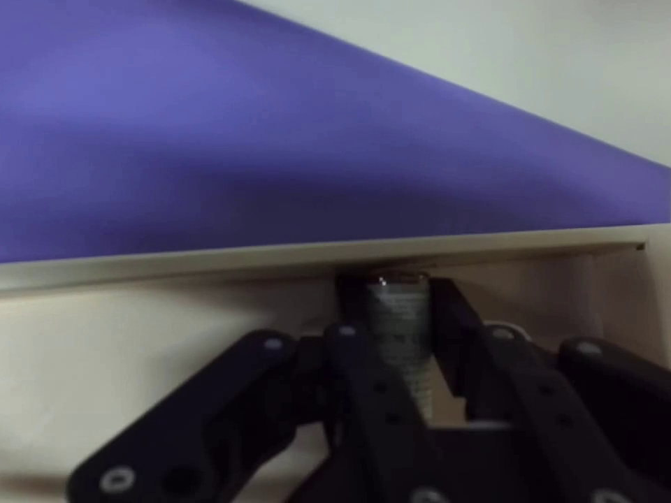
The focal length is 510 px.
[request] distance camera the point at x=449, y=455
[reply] 9.0 cm
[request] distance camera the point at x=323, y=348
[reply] 12.3 cm
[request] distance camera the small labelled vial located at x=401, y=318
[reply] 15.3 cm
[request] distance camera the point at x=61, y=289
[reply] 12.7 cm
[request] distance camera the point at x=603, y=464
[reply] 7.8 cm
